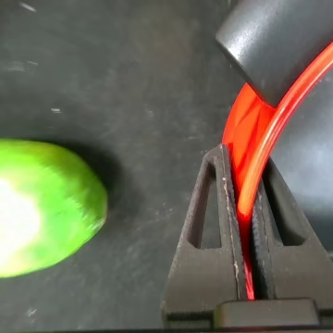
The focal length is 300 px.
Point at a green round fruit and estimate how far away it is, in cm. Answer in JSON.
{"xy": [7, 208], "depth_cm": 12.1}
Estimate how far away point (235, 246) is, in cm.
7.9
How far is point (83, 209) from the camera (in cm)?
13.9
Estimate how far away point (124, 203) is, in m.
0.182
